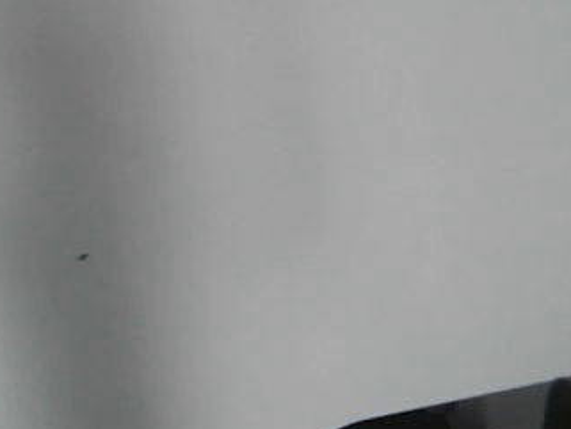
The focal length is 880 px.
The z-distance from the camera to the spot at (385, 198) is 33 centimeters.
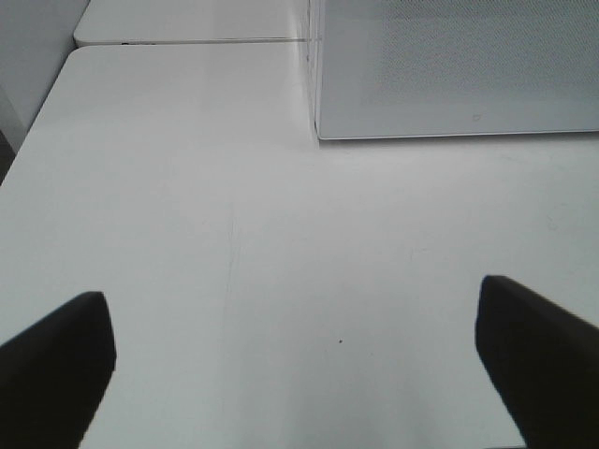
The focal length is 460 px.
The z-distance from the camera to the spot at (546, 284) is 41 centimeters.
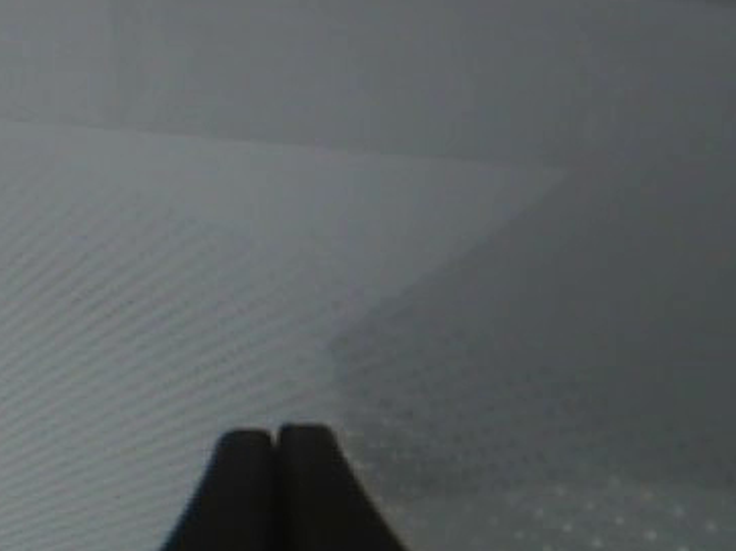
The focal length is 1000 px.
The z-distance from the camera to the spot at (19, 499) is 21 centimeters.
